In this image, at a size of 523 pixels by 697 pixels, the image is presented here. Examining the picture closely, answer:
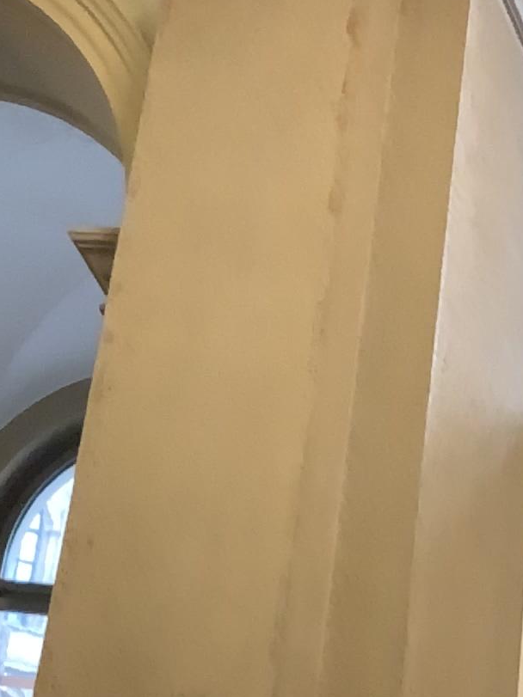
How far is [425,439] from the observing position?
290 centimetres

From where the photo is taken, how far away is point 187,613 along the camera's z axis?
2.68m

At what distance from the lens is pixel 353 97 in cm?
303

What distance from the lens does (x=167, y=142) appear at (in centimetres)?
320

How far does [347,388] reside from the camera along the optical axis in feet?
9.41

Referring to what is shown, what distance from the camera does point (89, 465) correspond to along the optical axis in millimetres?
2931

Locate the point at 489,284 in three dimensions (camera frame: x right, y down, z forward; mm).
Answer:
(563, -157, 3438)

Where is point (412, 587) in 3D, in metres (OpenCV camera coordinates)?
(0.31, 0.49, 2.80)

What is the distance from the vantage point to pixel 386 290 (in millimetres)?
2944

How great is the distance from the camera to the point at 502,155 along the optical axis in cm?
357

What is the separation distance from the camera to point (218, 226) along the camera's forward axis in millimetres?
3035
